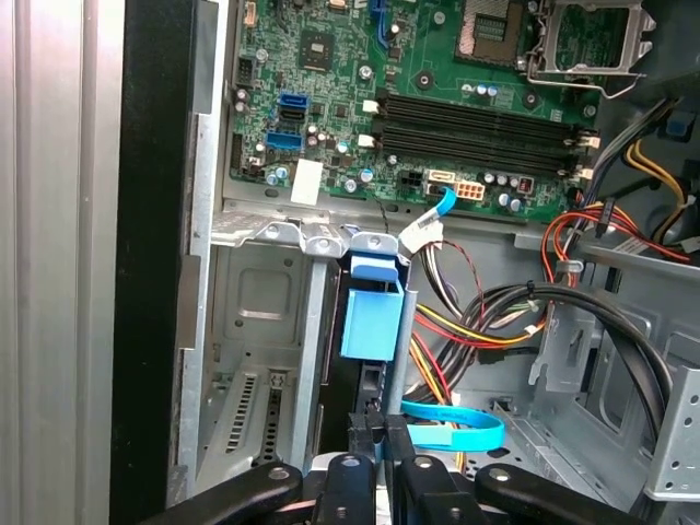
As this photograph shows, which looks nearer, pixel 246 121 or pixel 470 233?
pixel 246 121

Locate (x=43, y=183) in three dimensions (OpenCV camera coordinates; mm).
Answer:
(-208, -58, 290)

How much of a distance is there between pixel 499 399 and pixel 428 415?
0.514 ft

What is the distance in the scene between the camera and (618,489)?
0.813 feet

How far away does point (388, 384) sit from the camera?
17.9cm

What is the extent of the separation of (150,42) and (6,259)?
258 millimetres

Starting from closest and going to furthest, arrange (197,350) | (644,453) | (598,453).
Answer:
1. (197,350)
2. (644,453)
3. (598,453)

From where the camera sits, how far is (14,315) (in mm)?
304

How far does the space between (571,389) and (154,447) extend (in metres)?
0.262

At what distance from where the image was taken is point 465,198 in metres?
0.302

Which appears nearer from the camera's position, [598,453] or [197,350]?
[197,350]

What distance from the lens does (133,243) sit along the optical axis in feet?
0.434

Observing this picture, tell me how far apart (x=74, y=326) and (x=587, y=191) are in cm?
37.8

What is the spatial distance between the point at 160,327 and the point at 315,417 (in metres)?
0.072

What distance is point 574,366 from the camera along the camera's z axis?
0.289 m

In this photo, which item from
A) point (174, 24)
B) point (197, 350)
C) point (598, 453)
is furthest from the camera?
point (598, 453)

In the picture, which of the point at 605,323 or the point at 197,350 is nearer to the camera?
the point at 197,350

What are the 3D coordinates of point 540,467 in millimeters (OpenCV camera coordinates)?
(119, 125, 268)

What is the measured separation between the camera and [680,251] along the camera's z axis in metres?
0.323

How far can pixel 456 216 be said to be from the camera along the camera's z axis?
315mm

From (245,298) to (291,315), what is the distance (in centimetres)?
3.6

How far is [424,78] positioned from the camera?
0.937ft

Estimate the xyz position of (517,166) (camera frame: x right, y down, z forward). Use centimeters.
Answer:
(11.6, -7.0, 29.7)
